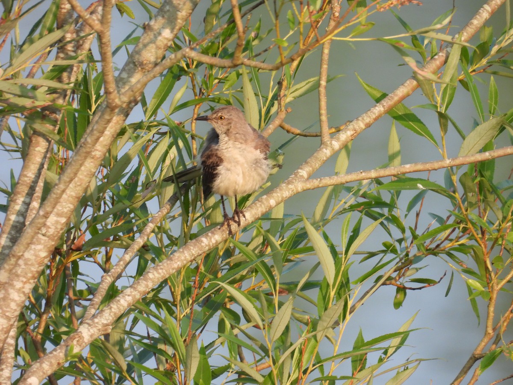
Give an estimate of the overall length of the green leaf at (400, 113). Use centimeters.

Roughly 10.3 centimeters.

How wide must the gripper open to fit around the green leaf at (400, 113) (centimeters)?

That'd be about 1.7 centimeters.

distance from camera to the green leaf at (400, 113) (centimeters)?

Maybe 81.5 centimeters.

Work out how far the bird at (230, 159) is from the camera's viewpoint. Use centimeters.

That's 102.8 centimeters.

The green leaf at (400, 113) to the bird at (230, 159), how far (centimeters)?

It comes to 27.6 centimeters.

